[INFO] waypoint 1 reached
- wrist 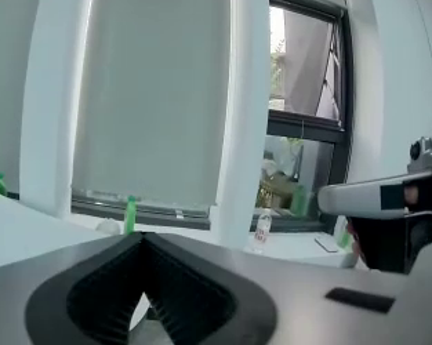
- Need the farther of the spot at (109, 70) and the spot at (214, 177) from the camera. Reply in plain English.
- The spot at (214, 177) is the more distant one.
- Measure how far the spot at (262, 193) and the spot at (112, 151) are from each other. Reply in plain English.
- approx 1053 mm
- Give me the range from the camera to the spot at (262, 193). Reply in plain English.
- I'd estimate 1536 mm.
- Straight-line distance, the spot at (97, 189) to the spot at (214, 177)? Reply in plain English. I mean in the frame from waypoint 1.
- Roughly 601 mm.
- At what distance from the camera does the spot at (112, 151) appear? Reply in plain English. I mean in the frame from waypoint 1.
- The depth is 922 mm.
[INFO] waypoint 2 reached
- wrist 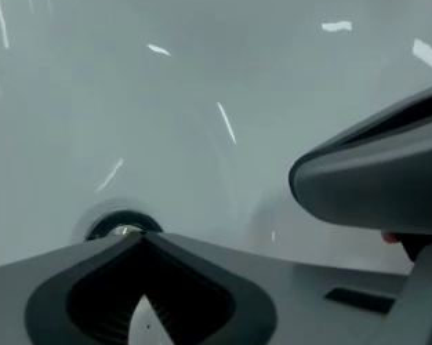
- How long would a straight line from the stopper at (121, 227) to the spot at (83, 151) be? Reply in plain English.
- ~69 mm
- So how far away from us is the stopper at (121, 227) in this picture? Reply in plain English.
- It's 152 mm away.
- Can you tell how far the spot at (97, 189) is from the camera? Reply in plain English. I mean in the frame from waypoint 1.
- It's roughly 945 mm from the lens.
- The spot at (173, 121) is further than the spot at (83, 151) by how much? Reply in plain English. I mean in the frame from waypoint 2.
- The gap is 54 mm.
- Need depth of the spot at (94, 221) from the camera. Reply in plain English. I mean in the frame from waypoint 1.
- Roughly 993 mm from the viewpoint.
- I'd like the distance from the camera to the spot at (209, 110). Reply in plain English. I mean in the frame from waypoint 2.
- Its depth is about 216 mm.
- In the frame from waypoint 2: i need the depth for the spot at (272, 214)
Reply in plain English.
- It's roughly 223 mm from the lens.
